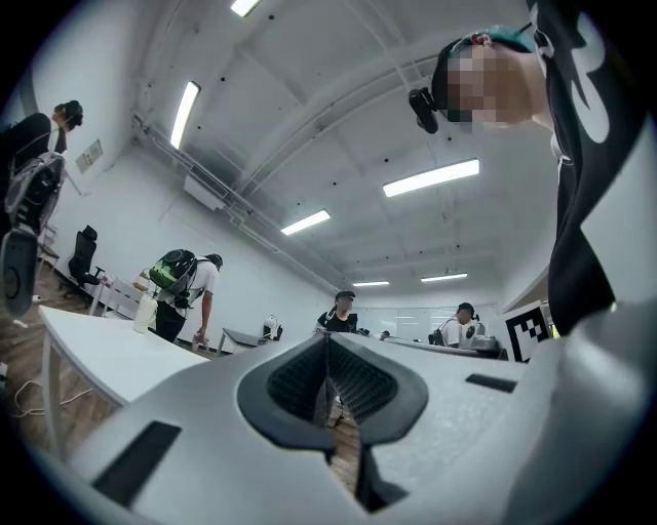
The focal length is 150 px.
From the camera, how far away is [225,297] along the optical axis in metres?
2.970

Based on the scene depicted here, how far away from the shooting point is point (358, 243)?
4301 millimetres

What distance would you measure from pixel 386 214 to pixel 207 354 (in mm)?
4681

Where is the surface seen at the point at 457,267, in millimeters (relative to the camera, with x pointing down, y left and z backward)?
(246, -4189, -4093)

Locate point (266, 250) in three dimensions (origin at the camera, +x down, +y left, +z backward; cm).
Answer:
(-23.8, 163.7, -396.7)

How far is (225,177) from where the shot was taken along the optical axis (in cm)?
269.7

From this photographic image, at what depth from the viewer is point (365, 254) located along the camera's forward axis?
185.77 inches

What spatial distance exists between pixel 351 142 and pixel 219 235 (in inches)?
127.03

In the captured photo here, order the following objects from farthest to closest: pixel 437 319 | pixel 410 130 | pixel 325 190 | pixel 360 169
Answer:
pixel 437 319 > pixel 325 190 > pixel 360 169 > pixel 410 130

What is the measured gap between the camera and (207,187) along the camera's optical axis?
226.6cm

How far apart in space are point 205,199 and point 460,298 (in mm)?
6911

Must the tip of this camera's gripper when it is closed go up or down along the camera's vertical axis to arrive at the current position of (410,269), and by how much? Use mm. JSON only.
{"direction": "down", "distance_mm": 277}

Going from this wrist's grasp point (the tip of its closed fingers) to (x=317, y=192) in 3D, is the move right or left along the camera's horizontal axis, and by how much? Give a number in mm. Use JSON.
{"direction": "left", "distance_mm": 203}

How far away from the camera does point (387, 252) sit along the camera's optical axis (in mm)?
4399

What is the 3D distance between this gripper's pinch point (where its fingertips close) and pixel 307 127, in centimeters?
257.4

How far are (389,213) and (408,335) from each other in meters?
3.608

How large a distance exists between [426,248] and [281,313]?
4.386 meters

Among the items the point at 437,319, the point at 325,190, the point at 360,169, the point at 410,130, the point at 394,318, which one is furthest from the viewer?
the point at 394,318

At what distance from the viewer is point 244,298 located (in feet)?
10.892

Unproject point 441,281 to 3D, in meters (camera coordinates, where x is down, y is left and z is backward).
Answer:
(0.703, -3.651, -4.219)

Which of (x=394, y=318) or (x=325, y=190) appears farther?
(x=394, y=318)

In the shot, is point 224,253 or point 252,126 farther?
point 224,253

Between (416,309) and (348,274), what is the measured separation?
267.4 cm

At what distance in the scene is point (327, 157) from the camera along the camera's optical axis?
7.424 ft

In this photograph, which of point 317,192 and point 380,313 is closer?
point 317,192

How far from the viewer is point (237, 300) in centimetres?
318.3

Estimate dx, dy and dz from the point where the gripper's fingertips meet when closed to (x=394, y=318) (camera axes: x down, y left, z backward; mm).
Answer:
(1857, -2170, -4452)
